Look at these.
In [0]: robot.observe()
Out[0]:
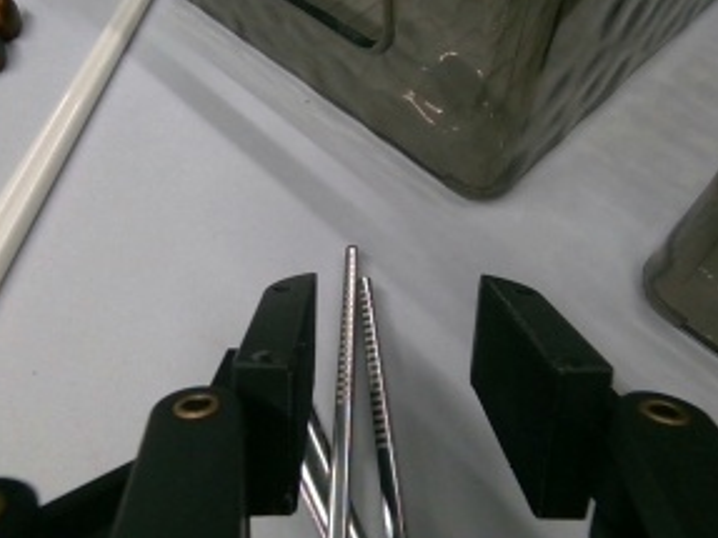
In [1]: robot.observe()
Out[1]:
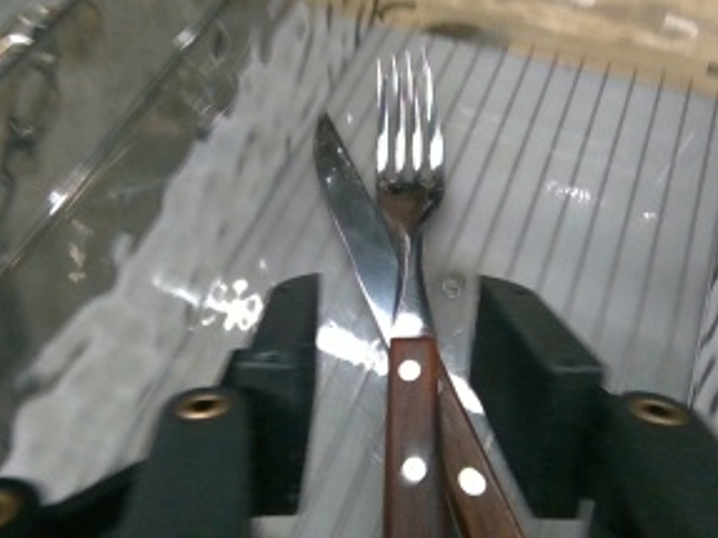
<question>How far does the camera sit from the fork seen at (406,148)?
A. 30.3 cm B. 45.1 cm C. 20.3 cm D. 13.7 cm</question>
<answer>C</answer>
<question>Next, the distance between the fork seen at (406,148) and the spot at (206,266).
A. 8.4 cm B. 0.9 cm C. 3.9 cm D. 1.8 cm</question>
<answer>A</answer>
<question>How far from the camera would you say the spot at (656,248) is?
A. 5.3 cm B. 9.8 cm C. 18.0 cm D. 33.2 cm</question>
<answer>C</answer>
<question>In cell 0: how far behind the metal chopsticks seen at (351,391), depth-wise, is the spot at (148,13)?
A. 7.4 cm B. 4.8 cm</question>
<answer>A</answer>
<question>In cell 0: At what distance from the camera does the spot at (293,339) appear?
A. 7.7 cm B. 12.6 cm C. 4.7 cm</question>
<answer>A</answer>
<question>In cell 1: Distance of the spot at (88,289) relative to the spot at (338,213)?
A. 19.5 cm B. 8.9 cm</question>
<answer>B</answer>
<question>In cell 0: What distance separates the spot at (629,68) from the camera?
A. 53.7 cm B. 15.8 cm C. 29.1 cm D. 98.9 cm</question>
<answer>B</answer>
